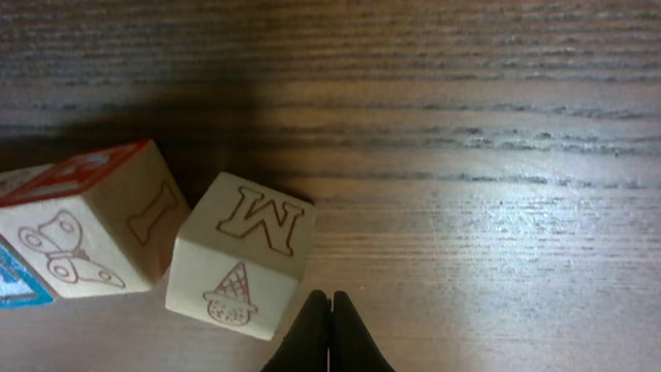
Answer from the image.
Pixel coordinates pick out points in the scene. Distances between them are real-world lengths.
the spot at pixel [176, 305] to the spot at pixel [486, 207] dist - 9.0 cm.
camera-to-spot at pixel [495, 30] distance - 7.4 cm.
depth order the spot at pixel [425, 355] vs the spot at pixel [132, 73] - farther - The spot at pixel [425, 355].
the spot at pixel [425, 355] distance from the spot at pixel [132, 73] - 14.5 cm.
